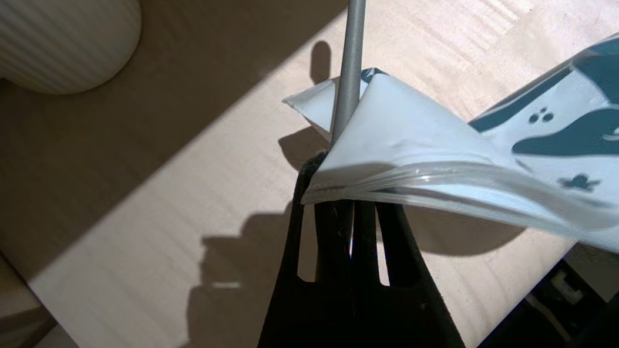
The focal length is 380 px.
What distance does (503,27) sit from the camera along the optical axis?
0.800 ft

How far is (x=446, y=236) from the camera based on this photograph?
0.718ft

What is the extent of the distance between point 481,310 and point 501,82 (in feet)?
0.454

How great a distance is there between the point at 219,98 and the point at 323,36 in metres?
0.073

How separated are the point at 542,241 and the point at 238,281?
178mm

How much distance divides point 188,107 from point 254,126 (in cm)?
4.0

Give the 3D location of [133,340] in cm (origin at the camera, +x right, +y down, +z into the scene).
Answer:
(-9.5, 9.0, 20.4)

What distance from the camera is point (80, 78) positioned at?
0.671ft

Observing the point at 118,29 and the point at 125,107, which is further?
the point at 125,107

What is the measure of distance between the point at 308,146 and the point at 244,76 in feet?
0.186

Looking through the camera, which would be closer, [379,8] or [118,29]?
[118,29]

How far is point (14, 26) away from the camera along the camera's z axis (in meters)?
0.155

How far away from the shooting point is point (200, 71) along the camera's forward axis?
22.7cm

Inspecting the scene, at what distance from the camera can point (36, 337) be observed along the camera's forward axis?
0.671 feet

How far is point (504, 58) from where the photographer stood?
0.240m

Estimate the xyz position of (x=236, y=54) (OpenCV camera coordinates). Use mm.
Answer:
(-44, -72, 229)

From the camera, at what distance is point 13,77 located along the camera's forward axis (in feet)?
0.624

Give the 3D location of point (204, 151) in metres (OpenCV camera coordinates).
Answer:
(-0.060, -0.013, 0.220)

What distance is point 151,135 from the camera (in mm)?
220

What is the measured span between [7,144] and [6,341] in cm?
10.7
